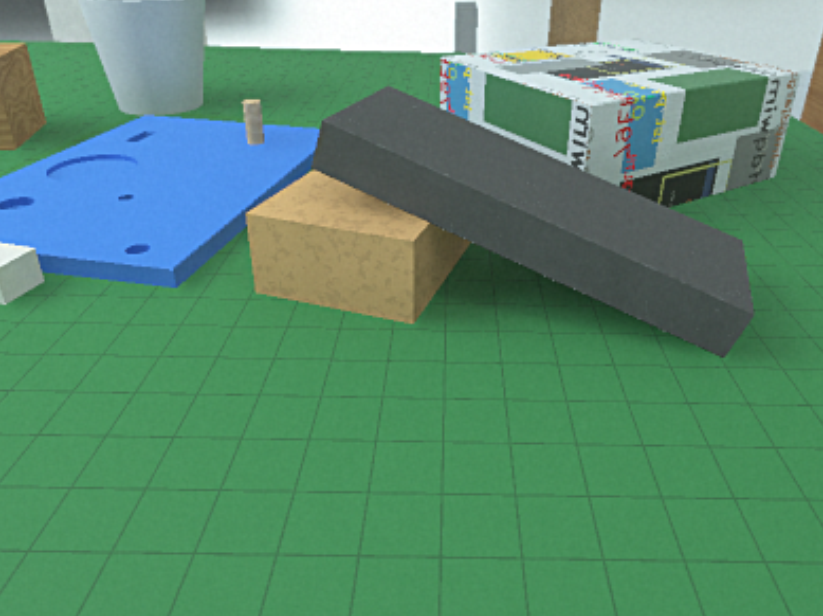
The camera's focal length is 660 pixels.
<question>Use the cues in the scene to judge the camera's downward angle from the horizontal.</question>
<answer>32 deg</answer>
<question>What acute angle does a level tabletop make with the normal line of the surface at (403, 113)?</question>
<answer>73 deg</answer>
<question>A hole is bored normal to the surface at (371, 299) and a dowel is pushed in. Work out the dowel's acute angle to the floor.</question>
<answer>0 deg</answer>
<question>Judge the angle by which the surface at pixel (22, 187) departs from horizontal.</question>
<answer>1 deg</answer>
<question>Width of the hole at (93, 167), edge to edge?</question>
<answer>4.6 cm</answer>
